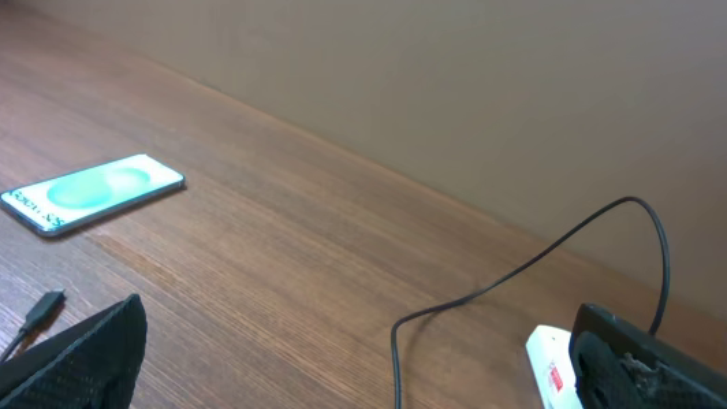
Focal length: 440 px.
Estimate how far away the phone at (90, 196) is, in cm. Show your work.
True span ≈ 14.5 cm
Opposite edges: (17, 217), (177, 172)
Apparent span = √((177 − 17)² + (217 − 172)²) = 166 px
Depth = focal length × true span / apparent span = 440 × 14.5 / 166 = 38.4 cm
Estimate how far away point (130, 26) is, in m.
0.783
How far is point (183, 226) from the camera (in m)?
0.407
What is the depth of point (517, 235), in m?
0.586
